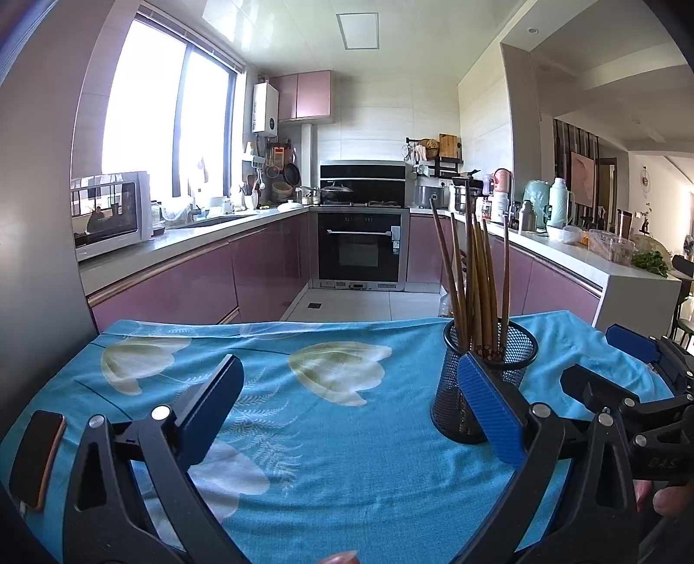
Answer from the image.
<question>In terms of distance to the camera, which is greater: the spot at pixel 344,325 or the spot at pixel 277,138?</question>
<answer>spot at pixel 277,138</answer>
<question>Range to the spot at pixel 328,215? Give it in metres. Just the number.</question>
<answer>2.34</answer>
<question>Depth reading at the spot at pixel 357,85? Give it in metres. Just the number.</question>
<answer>2.37</answer>
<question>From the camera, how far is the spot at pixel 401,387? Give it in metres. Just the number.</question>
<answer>0.29</answer>
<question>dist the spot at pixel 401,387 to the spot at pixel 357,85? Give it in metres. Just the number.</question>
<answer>3.08</answer>
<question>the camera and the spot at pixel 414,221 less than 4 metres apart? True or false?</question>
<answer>True.</answer>
